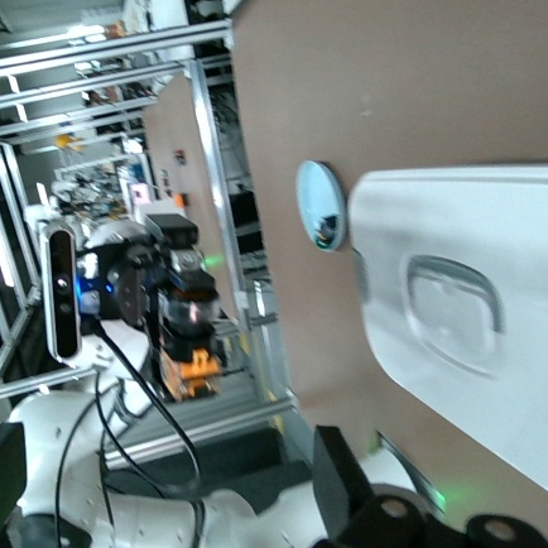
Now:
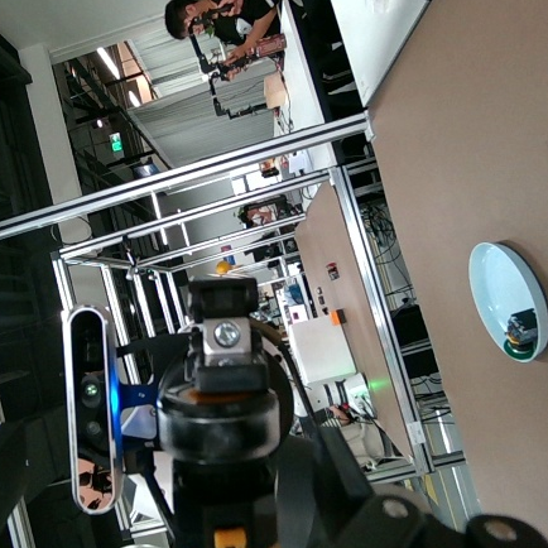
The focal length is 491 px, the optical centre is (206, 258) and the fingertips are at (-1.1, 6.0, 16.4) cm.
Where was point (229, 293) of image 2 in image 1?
[183, 234]
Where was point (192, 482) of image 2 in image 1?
[181, 330]
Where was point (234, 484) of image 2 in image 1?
[202, 331]
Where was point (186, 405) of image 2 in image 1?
[175, 296]
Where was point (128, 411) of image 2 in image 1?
[81, 295]
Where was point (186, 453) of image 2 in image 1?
[176, 319]
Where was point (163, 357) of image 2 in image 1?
[107, 259]
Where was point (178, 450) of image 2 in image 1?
[173, 316]
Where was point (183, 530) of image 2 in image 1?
[179, 351]
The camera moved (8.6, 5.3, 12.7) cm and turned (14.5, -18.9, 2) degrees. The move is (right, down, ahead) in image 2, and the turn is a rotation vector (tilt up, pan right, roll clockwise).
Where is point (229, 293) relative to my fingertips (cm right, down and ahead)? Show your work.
Same point in image 1: (183, 234)
Lens distortion: small
Without the rotation = (183, 234) rotated by (-14.5, 18.9, -2) degrees = (352, 360)
Parallax in x = 352 − 229 = 123 px
Pixels from centre = 352 − 206 = 146 px
Depth = (focal length × move right − pixels from centre × move ahead) / parallax = (491 × 8.6 − 146 × 12.7) / 123 = (4222.6 − 1854.2) / 123 = 2368.4 / 123 = 19.3 cm
Right of the camera = (x − centre x) × depth / focal length = (229 − 206) × 19.3 / 491 = 0.9 cm
Down from the camera = (y − centre y) × depth / focal length = (293 − 258) × 19.3 / 491 = 1.4 cm
From the fingertips = (right, down, depth) − fingertips = (0.9, 1.4, 19.3) − (-1.1, 6.0, 16.4) = (2.0, -4.6, 2.9) cm
If I closed now, would that point be between the fingertips? no
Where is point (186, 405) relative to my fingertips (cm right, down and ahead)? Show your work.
Same point in image 1: (175, 296)
Lens distortion: small
Without the rotation = (175, 296) rotated by (-14.5, 18.9, -2) degrees = (348, 430)
Parallax in x = 348 − 186 = 162 px
Pixels from centre = 348 − 206 = 142 px
Depth = (focal length × move right − pixels from centre × move ahead) / parallax = (491 × 8.6 − 142 × 12.7) / 162 = (4222.6 − 1803.4) / 162 = 2419.2 / 162 = 14.9 cm
Right of the camera = (x − centre x) × depth / focal length = (186 − 206) × 14.9 / 491 = -0.6 cm
Down from the camera = (y − centre y) × depth / focal length = (405 − 258) × 14.9 / 491 = 4.5 cm
From the fingertips = (right, down, depth) − fingertips = (-0.6, 4.5, 14.9) − (-1.1, 6.0, 16.4) = (0.5, -1.5, -1.5) cm
If I closed now, would that point be between the fingertips? maybe
